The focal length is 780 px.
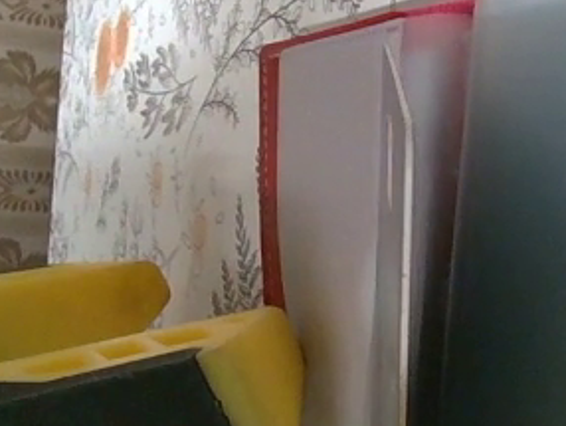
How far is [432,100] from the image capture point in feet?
0.367

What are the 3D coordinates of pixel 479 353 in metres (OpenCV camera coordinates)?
(0.027, 0.020, 0.106)

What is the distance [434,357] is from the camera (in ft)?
0.375

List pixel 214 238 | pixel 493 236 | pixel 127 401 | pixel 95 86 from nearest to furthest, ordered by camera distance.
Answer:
pixel 493 236, pixel 127 401, pixel 214 238, pixel 95 86

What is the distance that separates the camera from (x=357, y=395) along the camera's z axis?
138mm

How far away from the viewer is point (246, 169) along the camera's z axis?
219 millimetres

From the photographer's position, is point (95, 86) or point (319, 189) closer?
point (319, 189)

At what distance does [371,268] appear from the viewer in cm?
12.8

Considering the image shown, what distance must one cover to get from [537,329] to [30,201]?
1.868ft

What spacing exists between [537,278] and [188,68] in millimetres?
199

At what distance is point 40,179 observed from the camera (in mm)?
621

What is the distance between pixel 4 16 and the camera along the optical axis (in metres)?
0.603

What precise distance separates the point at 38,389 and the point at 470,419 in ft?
0.216

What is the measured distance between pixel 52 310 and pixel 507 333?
17.3cm

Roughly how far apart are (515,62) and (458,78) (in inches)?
0.50

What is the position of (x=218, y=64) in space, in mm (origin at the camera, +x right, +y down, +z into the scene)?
(-20, -47, 247)

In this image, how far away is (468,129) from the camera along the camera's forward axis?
107 mm

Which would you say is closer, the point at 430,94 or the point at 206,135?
the point at 430,94

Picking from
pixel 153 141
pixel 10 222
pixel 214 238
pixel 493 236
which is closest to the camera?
pixel 493 236

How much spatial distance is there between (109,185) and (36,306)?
0.150 m

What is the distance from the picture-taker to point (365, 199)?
5.04 inches

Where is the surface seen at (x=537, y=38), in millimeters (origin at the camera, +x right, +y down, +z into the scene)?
(33, -22, 95)

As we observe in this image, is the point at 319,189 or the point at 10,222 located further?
the point at 10,222
